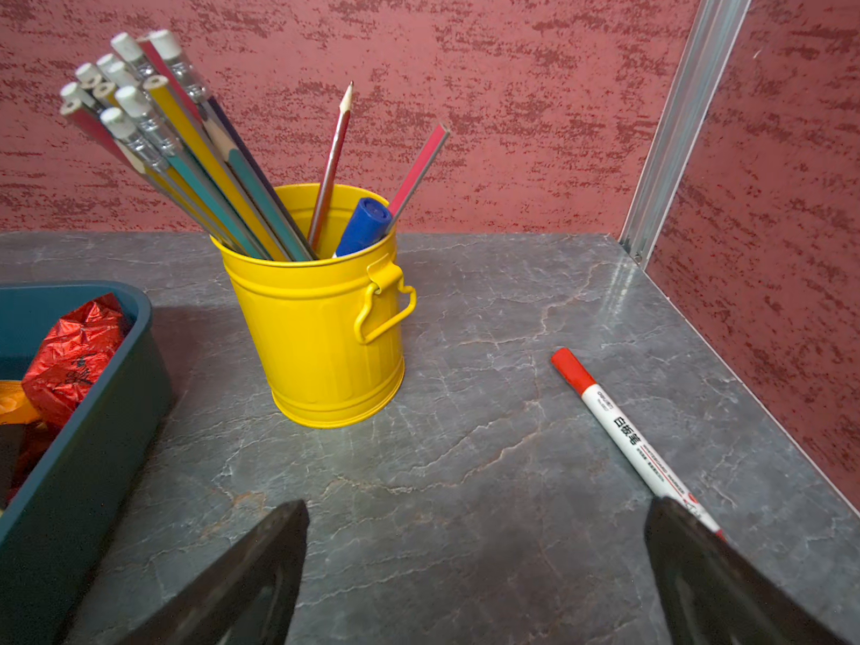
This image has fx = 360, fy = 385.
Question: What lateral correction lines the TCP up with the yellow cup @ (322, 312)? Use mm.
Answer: left: 76

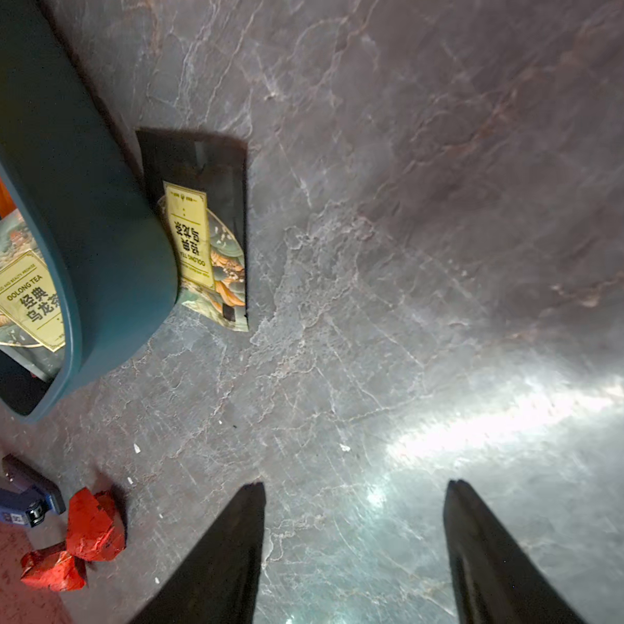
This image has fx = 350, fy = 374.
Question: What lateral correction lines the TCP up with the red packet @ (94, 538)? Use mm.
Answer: left: 229

